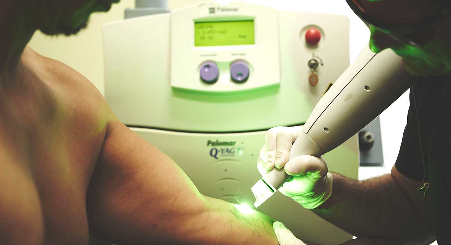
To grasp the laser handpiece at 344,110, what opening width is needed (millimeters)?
65

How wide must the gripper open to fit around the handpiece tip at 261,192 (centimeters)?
3.0

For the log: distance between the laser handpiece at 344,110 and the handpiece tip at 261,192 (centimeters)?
15.5

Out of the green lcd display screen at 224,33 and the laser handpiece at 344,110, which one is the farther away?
green lcd display screen

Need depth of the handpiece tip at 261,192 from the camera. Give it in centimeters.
75.0

